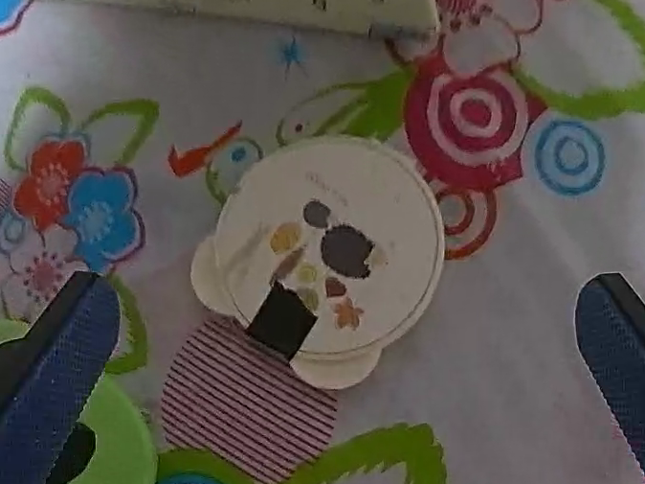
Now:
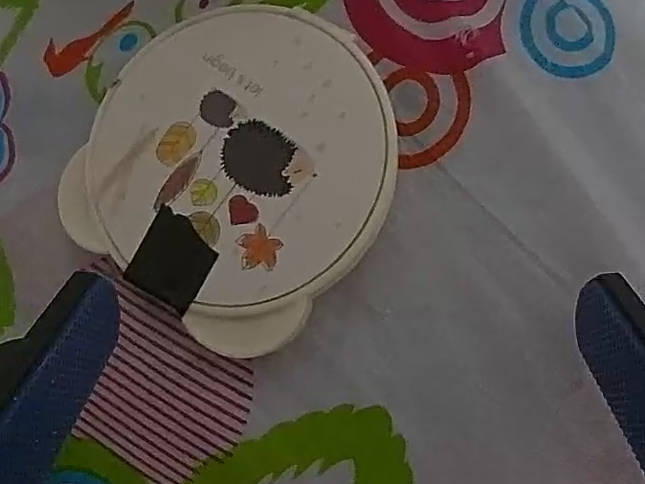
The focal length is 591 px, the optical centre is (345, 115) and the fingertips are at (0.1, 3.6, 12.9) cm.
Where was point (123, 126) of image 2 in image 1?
[243, 223]
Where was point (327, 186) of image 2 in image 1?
[395, 271]
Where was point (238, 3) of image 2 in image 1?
[327, 132]
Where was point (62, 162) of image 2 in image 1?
[192, 246]
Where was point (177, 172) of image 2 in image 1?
[287, 258]
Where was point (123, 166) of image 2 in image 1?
[244, 252]
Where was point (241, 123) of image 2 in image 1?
[334, 226]
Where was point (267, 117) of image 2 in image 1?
[353, 222]
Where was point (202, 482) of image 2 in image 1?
[296, 480]
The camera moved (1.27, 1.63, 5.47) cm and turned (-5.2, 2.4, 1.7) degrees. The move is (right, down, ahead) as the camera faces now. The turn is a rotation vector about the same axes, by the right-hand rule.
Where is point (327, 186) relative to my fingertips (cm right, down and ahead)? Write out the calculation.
Match in image 1: (395, 271)
Lens distortion: small
Corrected for the turn = (395, 271) rotated by (5.2, -2.4, -1.7) degrees = (373, 213)
Shift in x = 373 - 327 = 46 px
Pixels from centre = 373 - 345 = 28 px
Depth = (focal length * move right - pixels from centre * move ahead) / shift = (591 * 1.27 - 28 * 5.47) / 46 = (750.57 - 153.16) / 46 = 597.41 / 46 = 13.0 cm
Right of the camera = (x - centre x) * depth / focal length = (327 - 345) * 13.0 / 591 = -0.4 cm
Down from the camera = (y - centre y) * depth / focal length = (186 - 115) * 13.0 / 591 = 1.6 cm
Offset = (right, down, depth) - fingertips = (-0.4, 1.6, 13.0) - (0.1, 3.6, 12.9) = (-0.5, -2.0, 0.1) cm
Between the fingers? no
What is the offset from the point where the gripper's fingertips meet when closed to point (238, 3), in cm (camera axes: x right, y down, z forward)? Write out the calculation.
Match in image 1: (327, 132)
Lens distortion: small
Corrected for the turn = (327, 132) rotated by (5.2, -2.4, -1.7) degrees = (302, 79)
Shift in y = 79 - 3 = 76 px
Pixels from centre = 79 - 115 = -36 px
Depth = (focal length * move down - pixels from centre * move ahead) / shift = (591 * 1.63 - (-36) * 5.47) / 76 = (963.33 - (-196.92)) / 76 = 1160.25 / 76 = 15.3 cm
Right of the camera = (x - centre x) * depth / focal length = (238 - 345) * 15.3 / 591 = -2.8 cm
Down from the camera = (y - centre y) * depth / focal length = (3 - 115) * 15.3 / 591 = -2.9 cm
Offset = (right, down, depth) - fingertips = (-2.8, -2.9, 15.3) - (0.1, 3.6, 12.9) = (-2.9, -6.5, 2.4) cm
Between the fingers? no
